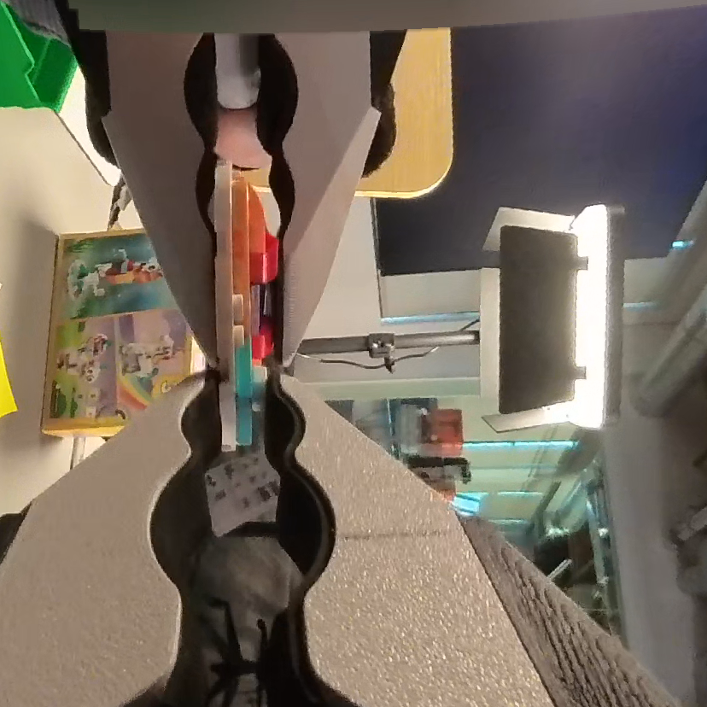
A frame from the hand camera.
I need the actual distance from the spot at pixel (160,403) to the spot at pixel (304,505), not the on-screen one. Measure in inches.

1.4 inches

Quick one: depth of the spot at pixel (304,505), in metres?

0.099 metres

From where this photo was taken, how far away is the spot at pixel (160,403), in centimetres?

11.8 centimetres

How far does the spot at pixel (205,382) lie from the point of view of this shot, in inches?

4.9 inches

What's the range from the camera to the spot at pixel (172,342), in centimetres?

60.1 centimetres

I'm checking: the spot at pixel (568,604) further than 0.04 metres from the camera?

Yes

